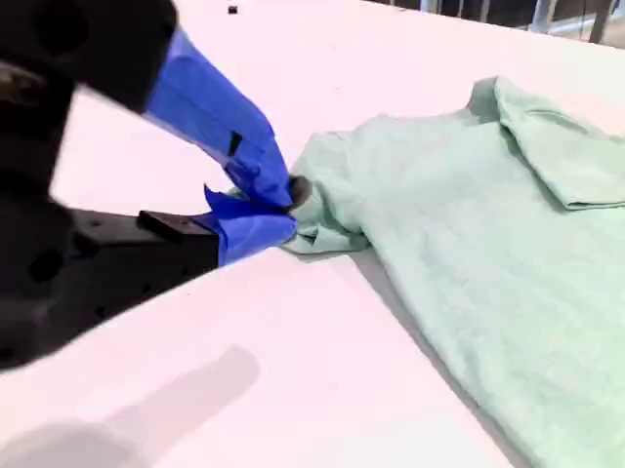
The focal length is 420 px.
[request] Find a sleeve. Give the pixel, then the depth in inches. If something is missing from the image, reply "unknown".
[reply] (327, 219), 8.0 inches
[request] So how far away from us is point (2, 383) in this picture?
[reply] 5.4 inches
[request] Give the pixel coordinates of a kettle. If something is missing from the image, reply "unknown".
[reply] unknown
